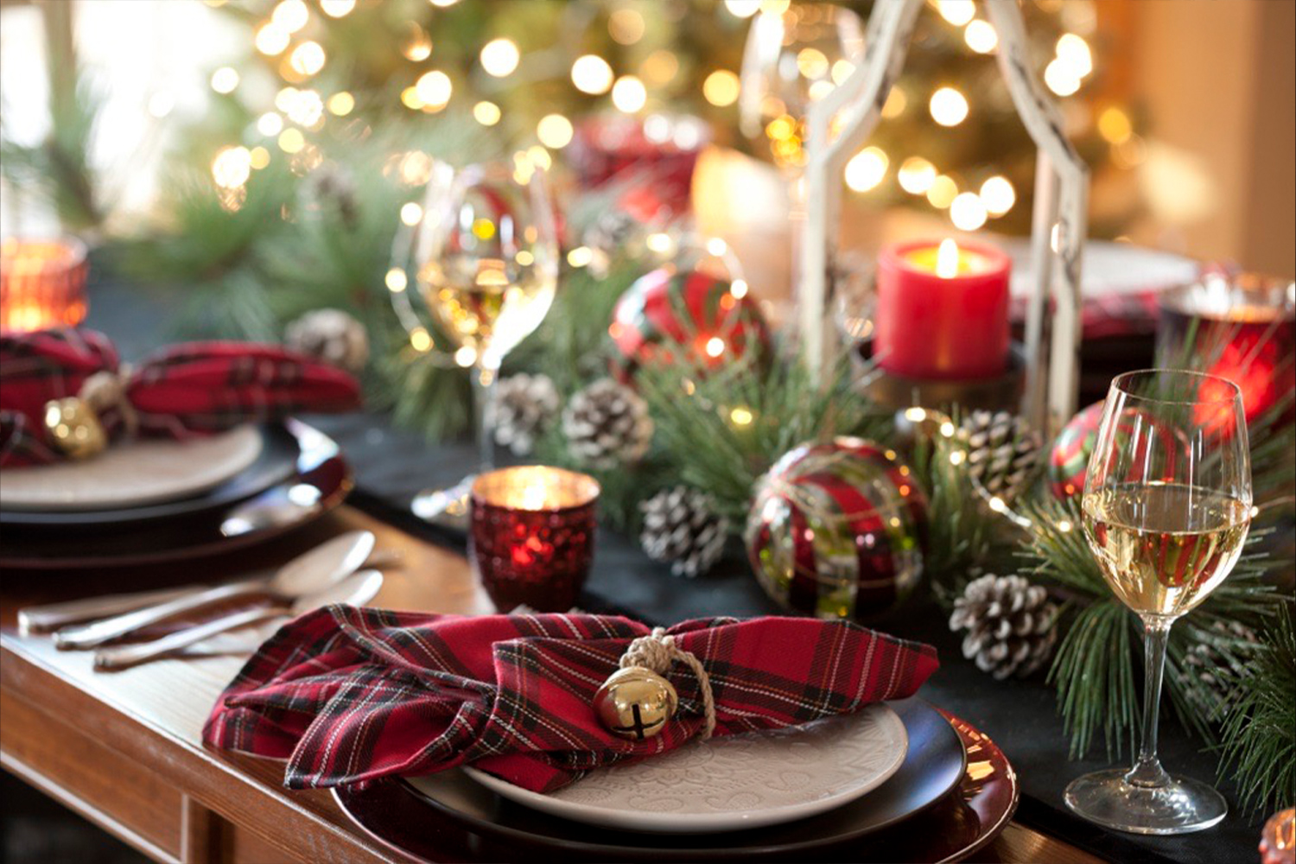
At its longest, the white dinner plate seen at [733, 778] measures roughly 20.6 cm.
The span of the red and green plaid ornament seen at [837, 530] from edge to edge is 9.4 cm.
Of the spoon seen at [277, 588] and the wine glass seen at [1163, 560], the one with the larger depth is the spoon.
The estimated length of the wine glass seen at [1163, 560] is 19.2 cm.
